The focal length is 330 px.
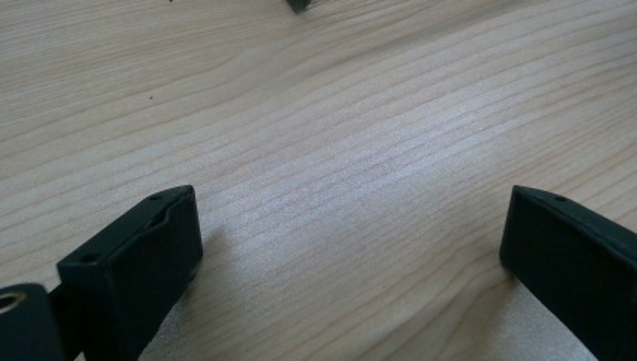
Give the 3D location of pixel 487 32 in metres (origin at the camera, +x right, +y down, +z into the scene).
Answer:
(0.075, -0.066, 0.143)

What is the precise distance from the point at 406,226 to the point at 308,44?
8.7cm

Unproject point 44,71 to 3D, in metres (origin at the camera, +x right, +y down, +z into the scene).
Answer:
(-0.112, -0.045, 0.132)

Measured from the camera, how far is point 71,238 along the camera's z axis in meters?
0.101

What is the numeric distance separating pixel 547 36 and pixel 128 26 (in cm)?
18.5

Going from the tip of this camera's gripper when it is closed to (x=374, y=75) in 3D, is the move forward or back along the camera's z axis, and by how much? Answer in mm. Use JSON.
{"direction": "forward", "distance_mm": 18}

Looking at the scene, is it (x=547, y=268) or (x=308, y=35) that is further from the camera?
(x=308, y=35)

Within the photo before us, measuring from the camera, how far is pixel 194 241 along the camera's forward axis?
3.36 inches

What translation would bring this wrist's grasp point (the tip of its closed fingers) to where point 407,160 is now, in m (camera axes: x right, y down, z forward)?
(0.022, -0.015, 0.001)

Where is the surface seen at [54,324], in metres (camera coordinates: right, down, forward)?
(-0.042, 0.023, 0.051)

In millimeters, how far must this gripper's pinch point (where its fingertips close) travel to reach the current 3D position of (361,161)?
15

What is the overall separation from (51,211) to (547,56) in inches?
7.73

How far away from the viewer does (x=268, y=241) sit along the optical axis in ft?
0.331

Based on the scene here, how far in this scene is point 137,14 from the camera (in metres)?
0.148

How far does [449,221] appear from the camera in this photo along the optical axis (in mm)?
104

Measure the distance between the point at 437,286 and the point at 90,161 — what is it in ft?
0.400

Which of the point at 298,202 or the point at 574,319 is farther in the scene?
the point at 298,202

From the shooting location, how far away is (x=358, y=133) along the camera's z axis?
119 millimetres

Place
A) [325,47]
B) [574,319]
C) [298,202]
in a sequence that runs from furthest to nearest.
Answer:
[325,47]
[298,202]
[574,319]

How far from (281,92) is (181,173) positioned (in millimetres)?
48

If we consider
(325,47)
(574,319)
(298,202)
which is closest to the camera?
(574,319)

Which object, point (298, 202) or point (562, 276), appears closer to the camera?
point (562, 276)

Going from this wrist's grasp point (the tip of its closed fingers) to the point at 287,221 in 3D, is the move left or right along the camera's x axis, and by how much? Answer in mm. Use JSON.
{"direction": "left", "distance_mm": 19}

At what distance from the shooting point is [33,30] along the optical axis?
0.142 meters

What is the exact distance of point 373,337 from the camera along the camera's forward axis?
89 millimetres

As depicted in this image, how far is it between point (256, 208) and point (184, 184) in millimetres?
26

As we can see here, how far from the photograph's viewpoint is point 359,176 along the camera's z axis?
0.111 meters
